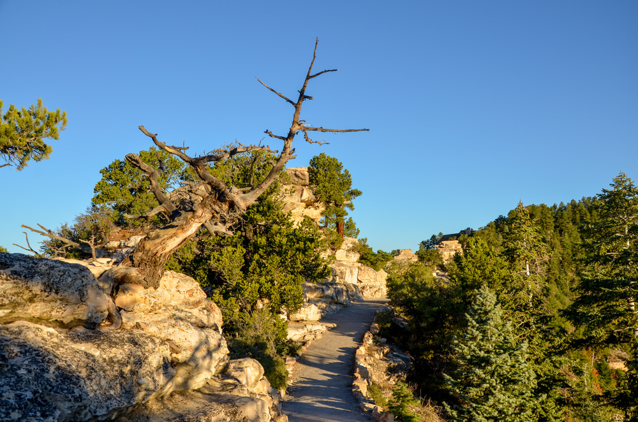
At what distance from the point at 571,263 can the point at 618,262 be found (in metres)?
38.9

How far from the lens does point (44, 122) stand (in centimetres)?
1369

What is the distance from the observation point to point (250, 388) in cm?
902

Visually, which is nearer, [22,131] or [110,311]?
[110,311]

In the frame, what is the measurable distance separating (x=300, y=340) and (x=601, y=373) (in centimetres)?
2767

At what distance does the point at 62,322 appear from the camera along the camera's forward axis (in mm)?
5242

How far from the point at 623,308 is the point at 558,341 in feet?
11.3

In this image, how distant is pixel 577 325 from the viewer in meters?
17.4

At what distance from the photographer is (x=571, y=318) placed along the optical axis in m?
17.8

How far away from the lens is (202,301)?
29.9 ft

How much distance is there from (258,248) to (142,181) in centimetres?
1405

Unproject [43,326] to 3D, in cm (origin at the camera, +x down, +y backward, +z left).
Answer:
(148, -476, 352)

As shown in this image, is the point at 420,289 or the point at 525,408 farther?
the point at 420,289

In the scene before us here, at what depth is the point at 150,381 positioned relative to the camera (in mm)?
5504

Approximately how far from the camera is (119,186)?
97.5ft

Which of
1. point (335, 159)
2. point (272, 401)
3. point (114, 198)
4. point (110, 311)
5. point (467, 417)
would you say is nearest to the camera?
point (110, 311)

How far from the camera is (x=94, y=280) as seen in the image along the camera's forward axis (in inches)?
233

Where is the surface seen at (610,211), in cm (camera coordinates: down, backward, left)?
(6, -2161, -1690)

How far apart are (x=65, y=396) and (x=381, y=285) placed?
146 ft

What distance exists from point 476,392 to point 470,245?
16087 mm

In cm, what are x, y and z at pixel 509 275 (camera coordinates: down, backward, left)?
(431, -2502, -1279)

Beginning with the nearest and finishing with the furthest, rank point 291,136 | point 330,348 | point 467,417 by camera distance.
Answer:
point 291,136
point 467,417
point 330,348

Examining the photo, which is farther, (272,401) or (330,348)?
(330,348)
